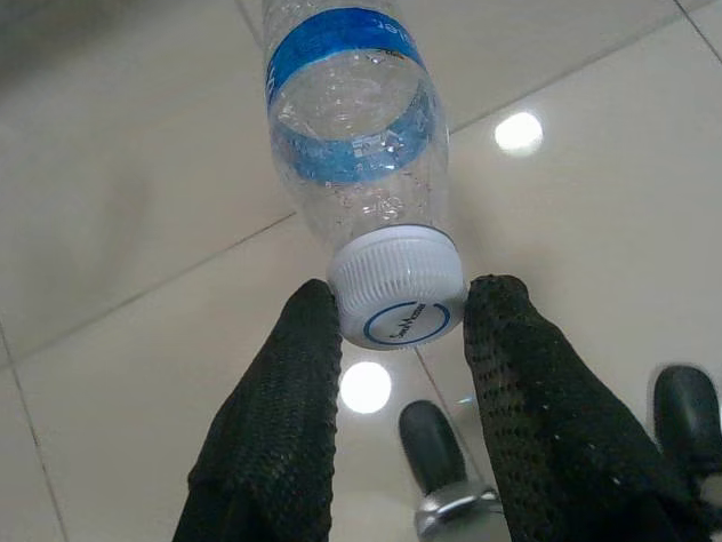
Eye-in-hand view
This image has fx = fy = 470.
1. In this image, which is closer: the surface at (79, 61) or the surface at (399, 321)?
the surface at (399, 321)
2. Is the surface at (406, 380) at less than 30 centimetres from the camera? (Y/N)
N
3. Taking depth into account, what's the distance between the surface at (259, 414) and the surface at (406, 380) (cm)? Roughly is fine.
56 centimetres
